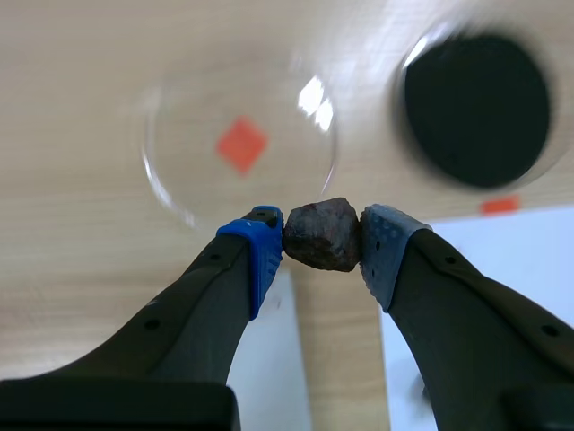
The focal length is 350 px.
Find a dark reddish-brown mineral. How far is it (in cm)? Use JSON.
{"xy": [323, 229], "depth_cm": 11.8}
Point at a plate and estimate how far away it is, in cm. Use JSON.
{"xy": [202, 135], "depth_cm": 15.9}
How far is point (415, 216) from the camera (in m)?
0.170
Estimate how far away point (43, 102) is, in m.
0.153
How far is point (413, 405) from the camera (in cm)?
17.5
